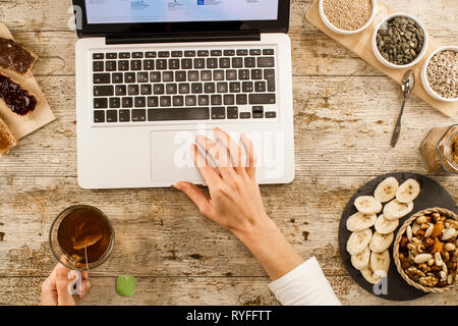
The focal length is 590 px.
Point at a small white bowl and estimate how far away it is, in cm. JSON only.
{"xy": [388, 62], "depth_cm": 90.1}
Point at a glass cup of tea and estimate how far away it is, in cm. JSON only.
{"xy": [81, 237], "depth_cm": 87.3}
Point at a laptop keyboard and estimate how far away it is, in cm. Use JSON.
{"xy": [183, 85], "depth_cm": 88.4}
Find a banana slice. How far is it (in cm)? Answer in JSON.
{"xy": [397, 210], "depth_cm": 89.9}
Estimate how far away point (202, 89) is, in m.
0.883
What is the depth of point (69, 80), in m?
0.923
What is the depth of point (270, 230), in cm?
88.1
